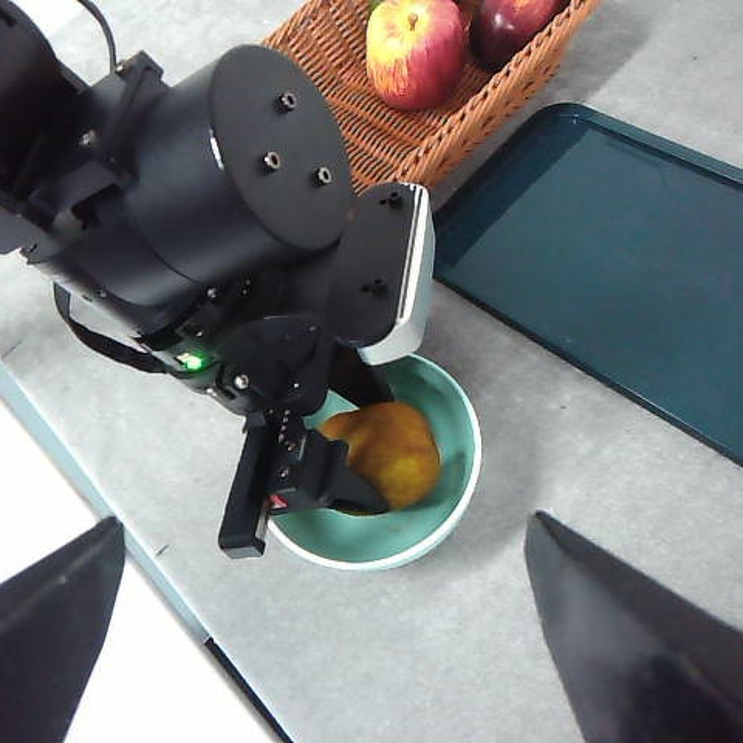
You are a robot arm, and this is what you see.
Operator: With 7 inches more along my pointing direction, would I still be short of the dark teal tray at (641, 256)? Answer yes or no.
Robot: yes
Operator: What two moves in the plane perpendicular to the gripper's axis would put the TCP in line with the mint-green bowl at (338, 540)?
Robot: right 0.3 inches and down 5.7 inches
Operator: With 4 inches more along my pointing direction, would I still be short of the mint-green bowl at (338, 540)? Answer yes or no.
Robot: yes
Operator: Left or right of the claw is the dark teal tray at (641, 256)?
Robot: right
